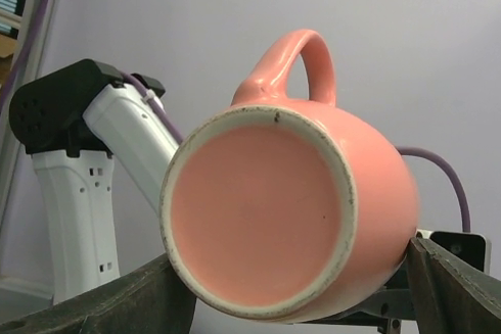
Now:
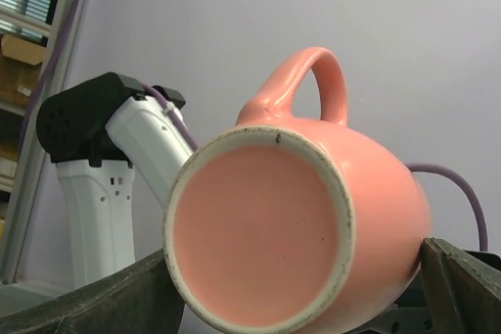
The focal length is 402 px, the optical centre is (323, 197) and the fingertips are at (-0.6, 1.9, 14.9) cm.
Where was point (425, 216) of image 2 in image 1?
[415, 196]
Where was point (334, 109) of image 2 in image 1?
[324, 92]
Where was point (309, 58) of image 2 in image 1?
[300, 39]
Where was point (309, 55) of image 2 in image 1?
[299, 37]
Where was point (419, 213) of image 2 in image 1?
[411, 193]
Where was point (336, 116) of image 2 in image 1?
[326, 99]
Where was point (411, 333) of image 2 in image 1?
[399, 314]
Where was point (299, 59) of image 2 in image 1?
[290, 40]
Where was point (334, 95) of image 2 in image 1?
[323, 78]
